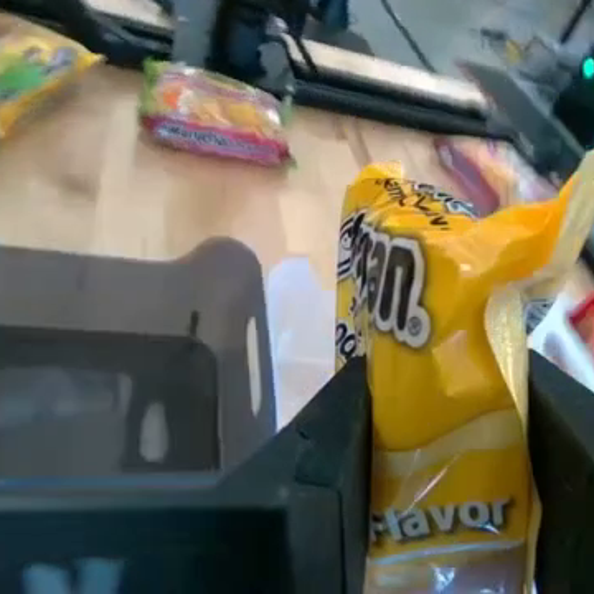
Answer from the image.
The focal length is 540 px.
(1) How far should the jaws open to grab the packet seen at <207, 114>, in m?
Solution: 0.119 meters
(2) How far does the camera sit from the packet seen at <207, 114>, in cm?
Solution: 45.6 centimeters
